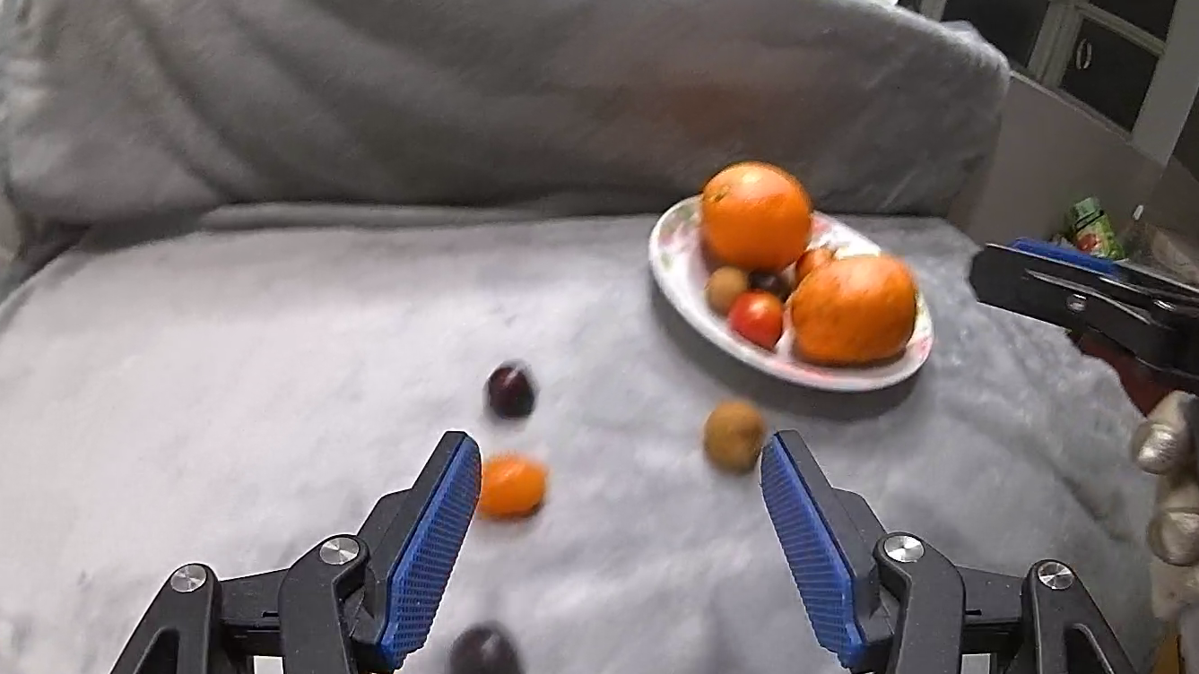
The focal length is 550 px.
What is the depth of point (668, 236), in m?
0.33
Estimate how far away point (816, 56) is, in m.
0.35
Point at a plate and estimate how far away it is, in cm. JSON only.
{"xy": [674, 246], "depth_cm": 32.4}
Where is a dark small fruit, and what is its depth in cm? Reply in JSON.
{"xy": [485, 667], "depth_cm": 13.3}
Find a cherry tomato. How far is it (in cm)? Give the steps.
Position in the image: (754, 315)
Edges: (733, 304), (783, 329)
Span in pixels = sqrt((783 - 733)^2 + (329 - 304)^2) = 56 px
Actual span: about 3.0 cm
Depth = focal length * actual span / span in pixels = 550 * 3.0 / 56 = 29.5 cm
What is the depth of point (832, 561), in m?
0.07
